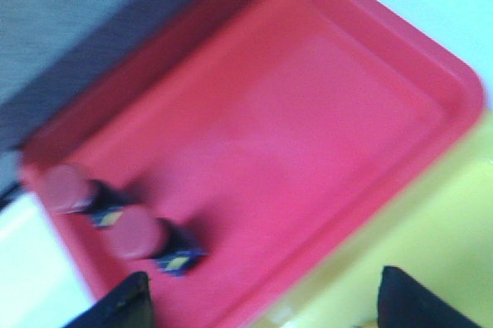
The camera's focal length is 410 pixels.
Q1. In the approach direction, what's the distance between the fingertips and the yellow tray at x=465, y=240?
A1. Around 16.0 cm to go.

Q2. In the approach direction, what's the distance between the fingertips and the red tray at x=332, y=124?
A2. Around 24.0 cm to go.

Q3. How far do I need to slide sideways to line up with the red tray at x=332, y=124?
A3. 5.3 cm to the right, roughly.

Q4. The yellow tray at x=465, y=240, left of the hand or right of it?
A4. Hmm, right.

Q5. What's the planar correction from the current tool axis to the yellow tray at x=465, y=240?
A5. Go 13.7 cm to the right and 6.4 cm down.

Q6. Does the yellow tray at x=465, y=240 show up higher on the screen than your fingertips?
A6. Yes.

